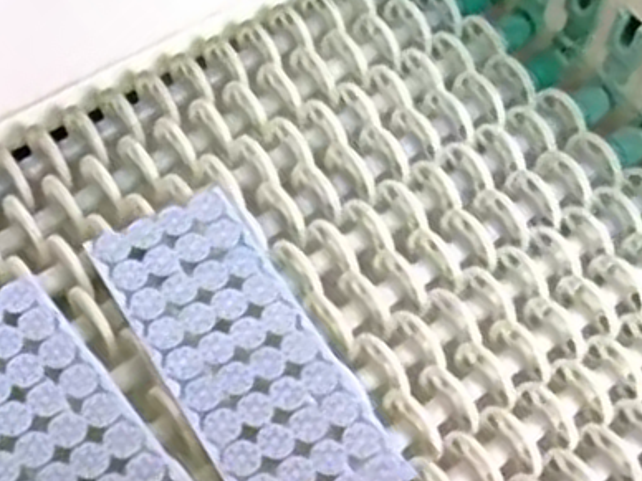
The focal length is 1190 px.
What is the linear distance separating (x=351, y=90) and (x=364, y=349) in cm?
17.3

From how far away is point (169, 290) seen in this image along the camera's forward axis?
60.7cm

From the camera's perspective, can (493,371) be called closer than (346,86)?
Yes

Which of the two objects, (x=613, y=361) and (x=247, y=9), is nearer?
(x=613, y=361)

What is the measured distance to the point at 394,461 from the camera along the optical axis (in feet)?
1.83

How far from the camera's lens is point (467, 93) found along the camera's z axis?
0.72 meters

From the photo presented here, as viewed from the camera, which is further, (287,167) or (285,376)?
(287,167)

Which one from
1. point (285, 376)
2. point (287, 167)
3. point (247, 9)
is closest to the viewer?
point (285, 376)

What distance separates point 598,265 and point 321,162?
0.542 ft

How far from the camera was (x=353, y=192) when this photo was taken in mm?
673

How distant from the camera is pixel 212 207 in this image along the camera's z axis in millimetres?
639

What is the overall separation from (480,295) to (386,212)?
74 millimetres

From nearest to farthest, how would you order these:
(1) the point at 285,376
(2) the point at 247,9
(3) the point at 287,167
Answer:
(1) the point at 285,376
(3) the point at 287,167
(2) the point at 247,9

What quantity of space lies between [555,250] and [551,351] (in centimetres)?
6.5

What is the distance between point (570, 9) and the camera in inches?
28.72

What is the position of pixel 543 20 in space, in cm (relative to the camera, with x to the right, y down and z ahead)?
(13.7, -13.4, 74.8)

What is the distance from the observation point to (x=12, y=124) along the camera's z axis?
67.8 cm

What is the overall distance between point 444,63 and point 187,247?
20.8 cm

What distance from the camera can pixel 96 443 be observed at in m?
0.56

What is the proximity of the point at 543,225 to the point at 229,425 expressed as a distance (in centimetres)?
21.5

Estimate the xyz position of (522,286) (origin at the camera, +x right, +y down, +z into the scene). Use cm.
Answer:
(10.9, 2.5, 64.7)

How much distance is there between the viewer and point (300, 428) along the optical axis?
1.863 ft

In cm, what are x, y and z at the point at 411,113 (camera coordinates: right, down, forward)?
(5.2, -7.3, 70.3)
